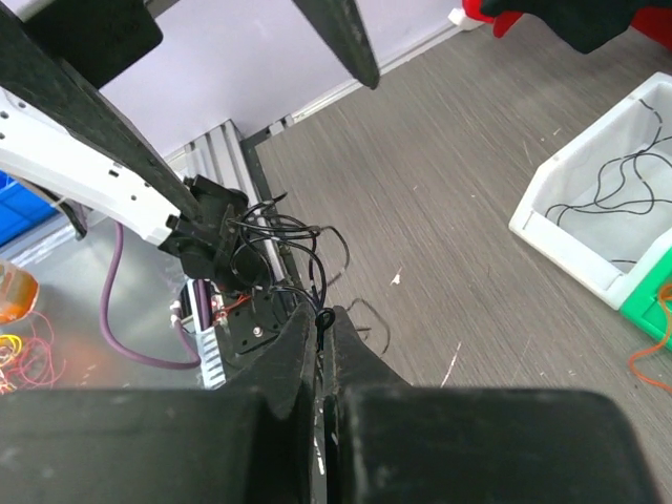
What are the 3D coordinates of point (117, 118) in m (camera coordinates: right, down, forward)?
(-0.078, -0.048, 0.160)

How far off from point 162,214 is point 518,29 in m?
0.523

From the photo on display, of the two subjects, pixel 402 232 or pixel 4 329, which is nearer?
pixel 402 232

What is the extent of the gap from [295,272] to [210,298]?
4.75 inches

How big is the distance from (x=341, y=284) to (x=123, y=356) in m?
0.301

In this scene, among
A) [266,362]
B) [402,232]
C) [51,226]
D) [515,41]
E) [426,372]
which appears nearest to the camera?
[266,362]

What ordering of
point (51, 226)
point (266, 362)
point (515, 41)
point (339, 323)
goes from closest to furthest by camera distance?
1. point (266, 362)
2. point (339, 323)
3. point (515, 41)
4. point (51, 226)

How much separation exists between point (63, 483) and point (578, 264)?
1.399 feet

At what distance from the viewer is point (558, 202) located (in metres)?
0.441

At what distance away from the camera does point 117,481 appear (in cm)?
2.9

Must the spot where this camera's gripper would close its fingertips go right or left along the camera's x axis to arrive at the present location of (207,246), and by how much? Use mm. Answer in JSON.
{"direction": "left", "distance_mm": 119}

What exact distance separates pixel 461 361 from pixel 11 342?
2.082 feet

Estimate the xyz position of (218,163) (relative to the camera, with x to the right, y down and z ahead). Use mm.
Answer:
(-181, -137, 701)

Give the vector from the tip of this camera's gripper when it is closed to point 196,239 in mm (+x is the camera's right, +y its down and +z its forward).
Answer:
(-128, -31, 285)

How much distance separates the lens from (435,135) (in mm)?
573

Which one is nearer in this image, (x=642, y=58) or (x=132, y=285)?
(x=642, y=58)

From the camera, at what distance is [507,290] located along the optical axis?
439 mm

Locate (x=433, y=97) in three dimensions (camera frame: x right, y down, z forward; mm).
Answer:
(130, -207, 609)

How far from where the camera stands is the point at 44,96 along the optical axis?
0.146 m

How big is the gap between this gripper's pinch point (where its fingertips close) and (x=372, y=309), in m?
0.338

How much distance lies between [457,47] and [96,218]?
0.622 m

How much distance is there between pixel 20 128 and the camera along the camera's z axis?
1.201ft

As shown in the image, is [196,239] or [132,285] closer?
[196,239]

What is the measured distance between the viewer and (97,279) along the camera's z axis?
0.668 metres

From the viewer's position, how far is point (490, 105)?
1.854 ft

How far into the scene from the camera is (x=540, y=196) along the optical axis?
1.371 ft

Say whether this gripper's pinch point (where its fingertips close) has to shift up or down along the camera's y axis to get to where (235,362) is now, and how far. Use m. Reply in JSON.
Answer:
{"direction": "down", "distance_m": 0.103}
